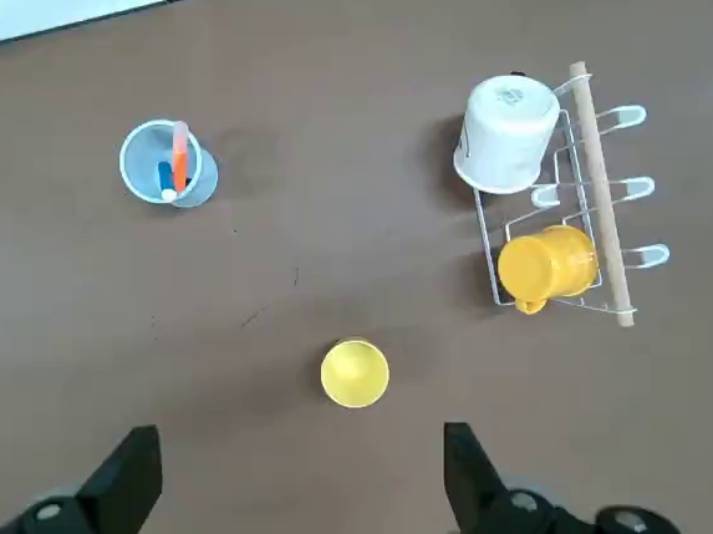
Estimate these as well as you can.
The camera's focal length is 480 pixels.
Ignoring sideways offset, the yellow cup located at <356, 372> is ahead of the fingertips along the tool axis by 41.2 cm.
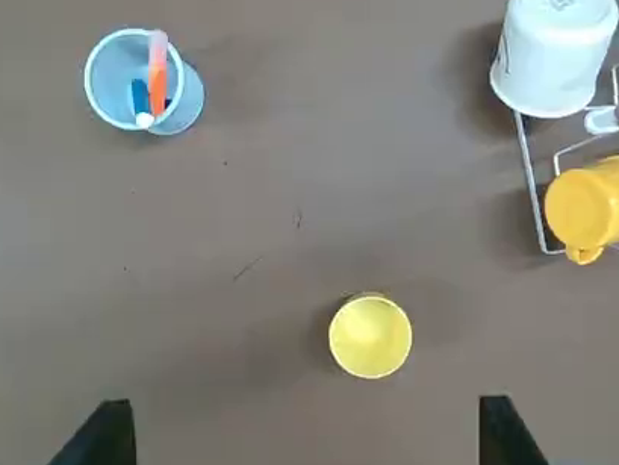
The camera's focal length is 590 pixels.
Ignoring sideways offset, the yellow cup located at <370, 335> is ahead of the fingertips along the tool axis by 41.2 cm.
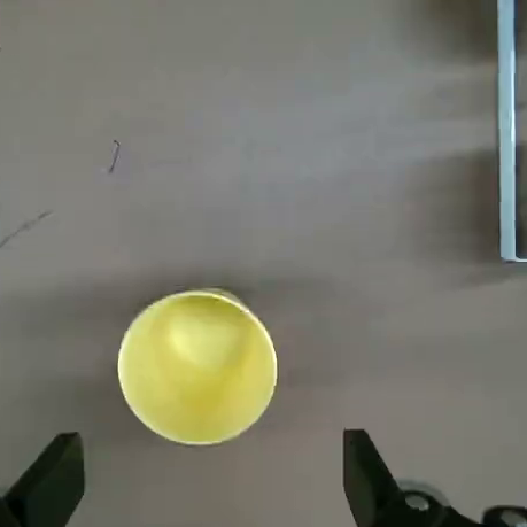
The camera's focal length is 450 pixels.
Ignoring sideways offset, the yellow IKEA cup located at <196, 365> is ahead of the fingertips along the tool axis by 13.4 cm.
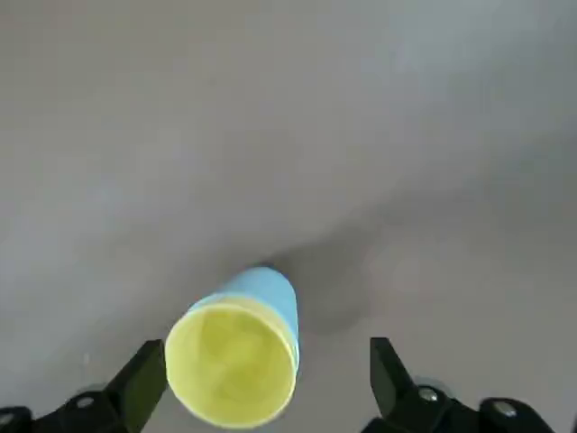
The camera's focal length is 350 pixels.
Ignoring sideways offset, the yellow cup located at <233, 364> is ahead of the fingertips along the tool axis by 5.3 cm.
